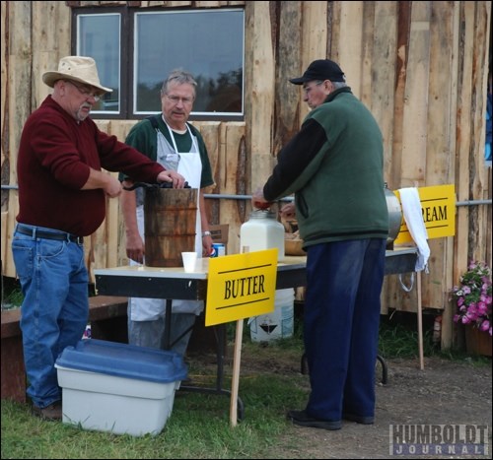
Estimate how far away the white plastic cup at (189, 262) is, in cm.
515.2
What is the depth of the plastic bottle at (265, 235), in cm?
568.0
